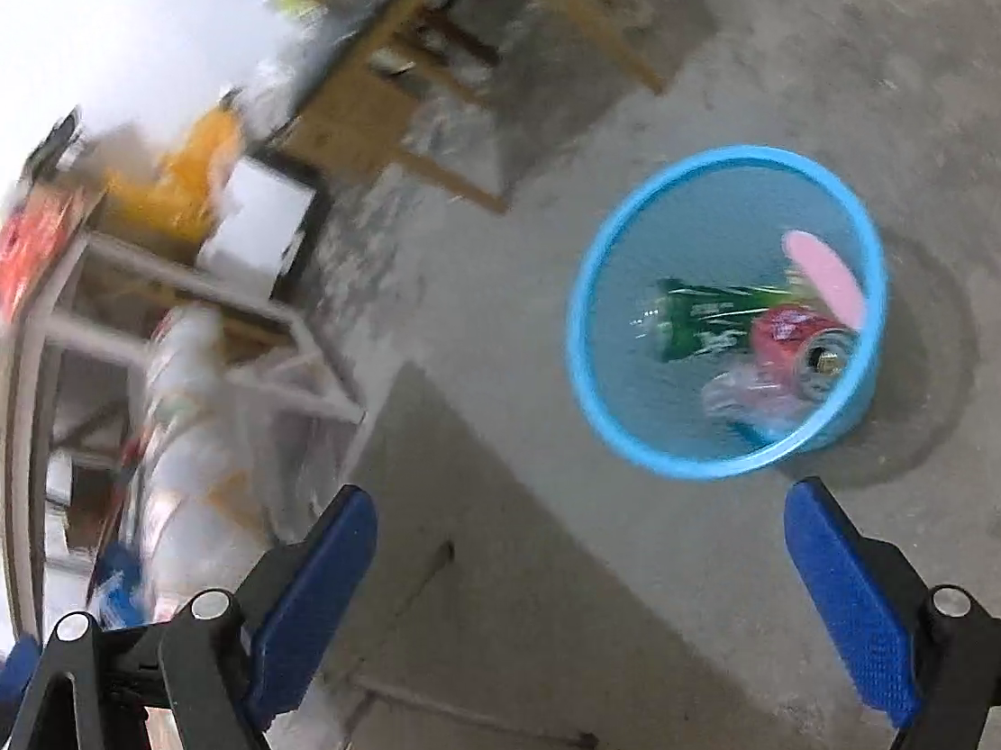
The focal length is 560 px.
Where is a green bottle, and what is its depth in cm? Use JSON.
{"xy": [689, 319], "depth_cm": 46.7}
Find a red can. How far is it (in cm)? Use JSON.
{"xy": [799, 347], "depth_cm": 38.0}
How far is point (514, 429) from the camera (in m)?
0.776
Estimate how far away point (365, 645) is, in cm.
87.6
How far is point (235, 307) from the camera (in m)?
1.332
